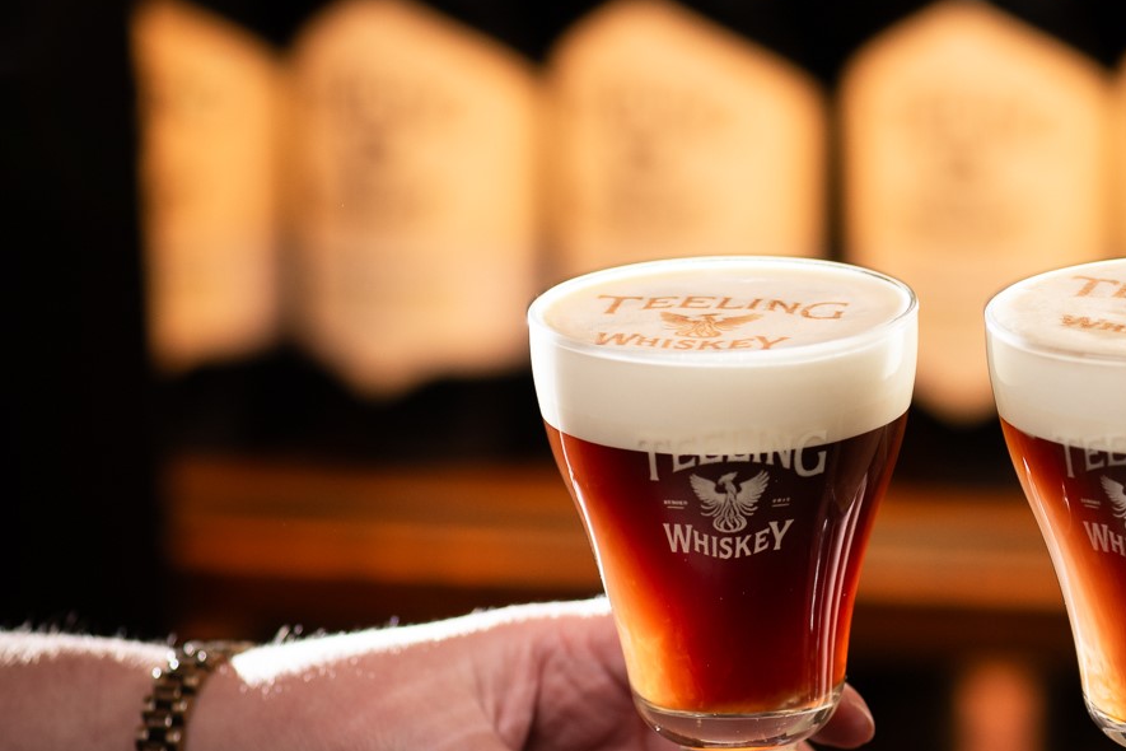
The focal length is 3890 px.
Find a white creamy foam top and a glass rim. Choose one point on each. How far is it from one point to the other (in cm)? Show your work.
White creamy foam top: pixel (724, 353), depth ≈ 69.8 cm
Glass rim: pixel (725, 354), depth ≈ 69.7 cm
Offset across the image ≈ 0.1 cm
Depth offset = 69.8 - 69.7 = 0.1 cm
Distance = √(offset across the image² + depth offset²) = √(0.1² + 0.1²) = 0.1 cm
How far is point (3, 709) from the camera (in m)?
0.793
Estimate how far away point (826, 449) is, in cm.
70.5
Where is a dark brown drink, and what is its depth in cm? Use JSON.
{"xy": [728, 472], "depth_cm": 70.0}
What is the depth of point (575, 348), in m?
0.705
